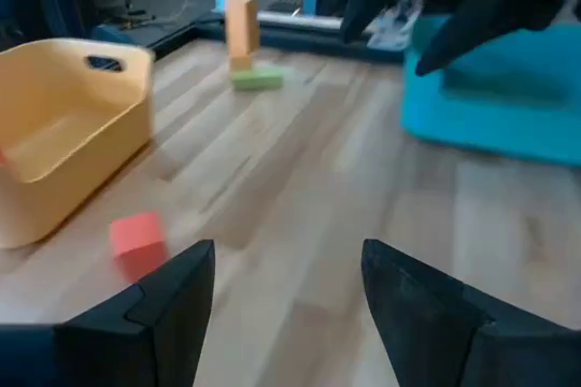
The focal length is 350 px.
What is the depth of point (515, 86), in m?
0.382
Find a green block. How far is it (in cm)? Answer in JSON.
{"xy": [250, 80], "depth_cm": 42.9}
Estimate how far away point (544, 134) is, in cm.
28.7
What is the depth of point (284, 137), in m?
0.351
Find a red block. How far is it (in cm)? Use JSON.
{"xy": [137, 238], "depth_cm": 21.2}
